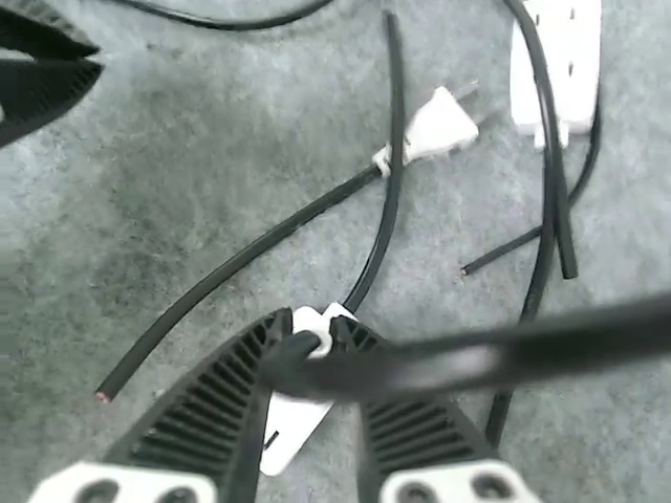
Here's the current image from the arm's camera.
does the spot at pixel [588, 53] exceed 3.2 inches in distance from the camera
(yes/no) Yes.
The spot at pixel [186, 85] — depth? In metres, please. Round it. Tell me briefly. Along the camera's viewing axis, the spot at pixel [186, 85] is 0.19 metres out.
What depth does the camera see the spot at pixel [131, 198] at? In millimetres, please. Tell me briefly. Relative to the camera, the spot at pixel [131, 198] sits at a depth of 184 millimetres.
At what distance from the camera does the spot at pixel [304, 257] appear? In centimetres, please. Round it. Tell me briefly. The z-distance from the camera to the spot at pixel [304, 257] is 18 centimetres.
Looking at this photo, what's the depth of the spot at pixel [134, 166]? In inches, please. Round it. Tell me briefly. The distance between the lens and the spot at pixel [134, 166] is 7 inches.
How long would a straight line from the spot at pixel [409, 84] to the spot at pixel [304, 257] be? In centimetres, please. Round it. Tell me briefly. The distance from the spot at pixel [409, 84] to the spot at pixel [304, 257] is 8 centimetres.
